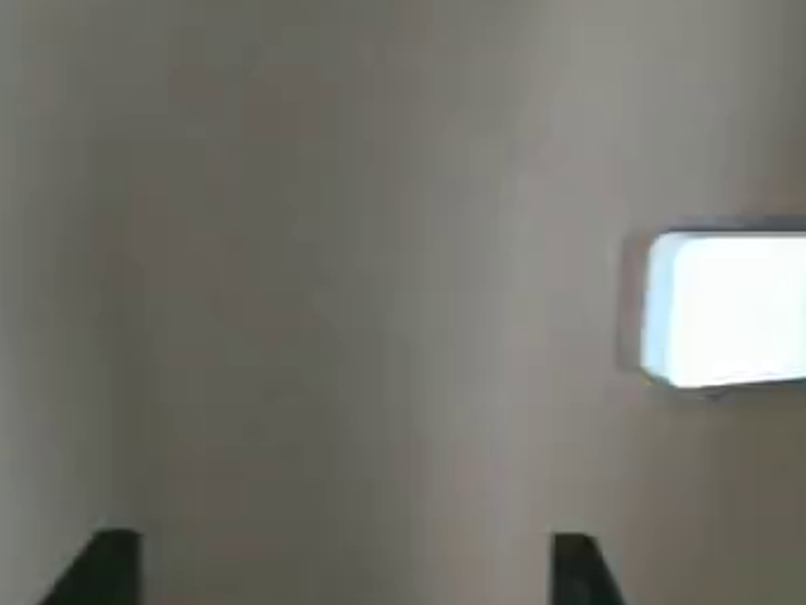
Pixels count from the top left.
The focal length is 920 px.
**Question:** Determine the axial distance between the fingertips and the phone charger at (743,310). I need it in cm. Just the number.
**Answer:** 37.6

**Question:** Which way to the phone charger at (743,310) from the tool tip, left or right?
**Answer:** right

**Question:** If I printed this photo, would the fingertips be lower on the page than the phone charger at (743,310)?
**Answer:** yes

